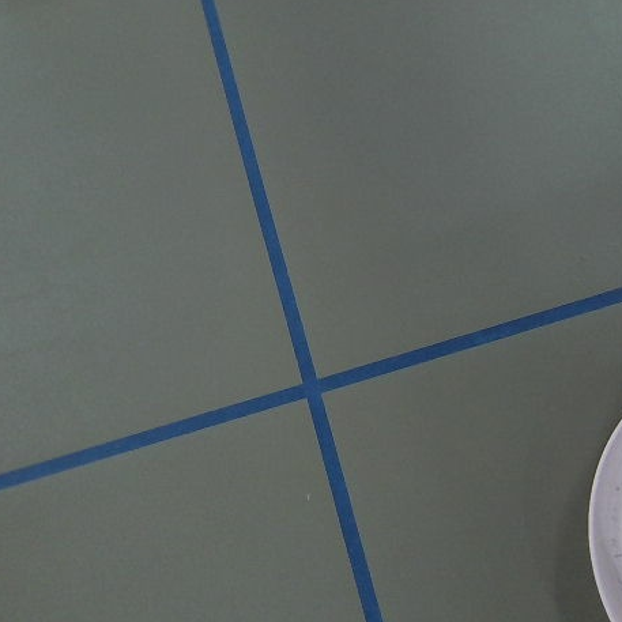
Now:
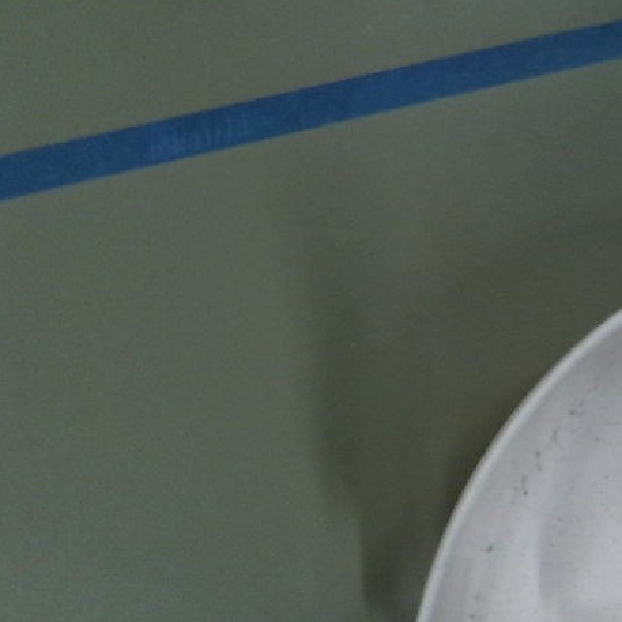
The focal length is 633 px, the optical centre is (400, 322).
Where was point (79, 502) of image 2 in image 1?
[463, 439]
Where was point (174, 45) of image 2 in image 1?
[495, 270]
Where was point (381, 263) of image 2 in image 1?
[575, 346]
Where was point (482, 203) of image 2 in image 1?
[615, 322]
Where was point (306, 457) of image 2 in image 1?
[549, 425]
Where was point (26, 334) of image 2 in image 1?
[444, 374]
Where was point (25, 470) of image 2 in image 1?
[443, 425]
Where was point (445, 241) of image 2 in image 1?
[600, 337]
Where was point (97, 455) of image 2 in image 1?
[469, 420]
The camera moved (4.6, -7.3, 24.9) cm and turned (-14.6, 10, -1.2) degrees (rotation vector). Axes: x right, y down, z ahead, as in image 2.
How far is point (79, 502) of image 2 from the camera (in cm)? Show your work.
Match in image 1: (463, 439)
Lens distortion: small
Without the rotation = (463, 439) rotated by (14.6, -10, 1.2) degrees = (351, 276)
Disparity in x = 351 - 79 = 272 px
Pixels from centre = 351 - 400 = -49 px
Depth = (focal length · move right - pixels from centre · move ahead) / disparity = (633 · 4.6 - (-49) · 24.9) / 272 = (2911.8 - (-1220.1)) / 272 = 4131.9 / 272 = 15.2 cm
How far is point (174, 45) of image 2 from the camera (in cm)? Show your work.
Match in image 1: (495, 270)
Lens distortion: small
Without the rotation = (495, 270) rotated by (14.6, -10, 1.2) degrees = (388, 103)
Disparity in x = 388 - 174 = 214 px
Pixels from centre = 388 - 400 = -12 px
Depth = (focal length · move right - pixels from centre · move ahead) / disparity = (633 · 4.6 - (-12) · 24.9) / 214 = (2911.8 - (-298.8)) / 214 = 3210.6 / 214 = 15.0 cm
